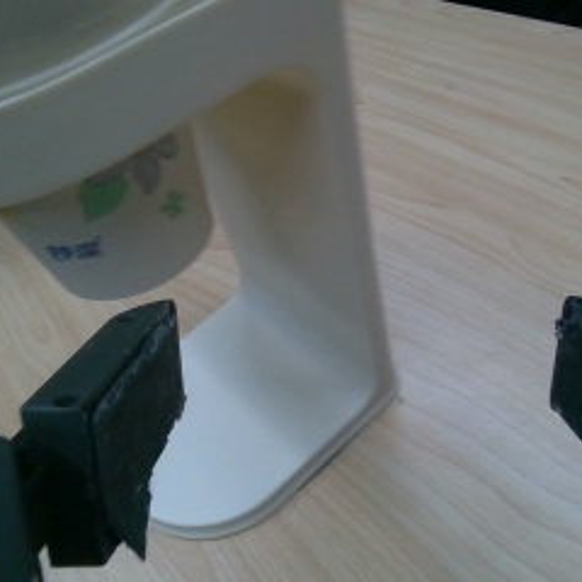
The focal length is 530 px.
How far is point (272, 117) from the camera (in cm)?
15.1
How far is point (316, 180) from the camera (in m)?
0.158
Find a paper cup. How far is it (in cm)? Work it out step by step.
Position in the image: (117, 231)
Edges: (41, 263), (201, 193)
Size in the image = sqrt((201 - 41)^2 + (263 - 193)^2) = 175 px
Physical size ≈ 4.6 cm
Depth = focal length * physical size / size in the image = 530 * 4.6 / 175 = 13.9 cm
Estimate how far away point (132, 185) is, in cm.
12.8
